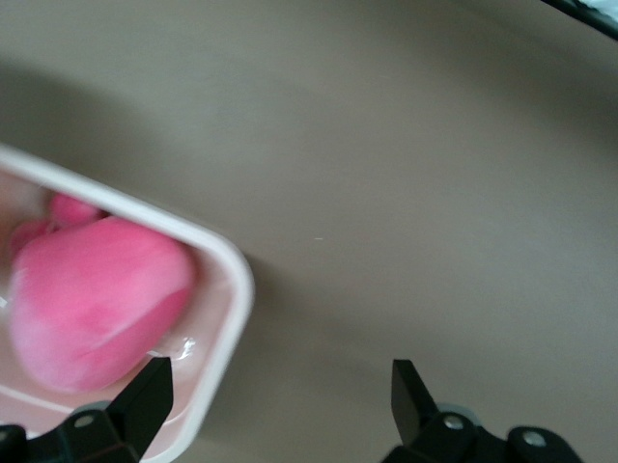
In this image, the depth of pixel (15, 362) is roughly 41.8 centimetres.
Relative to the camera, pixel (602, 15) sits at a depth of 47.6 centimetres.
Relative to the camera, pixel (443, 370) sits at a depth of 50.9 centimetres.
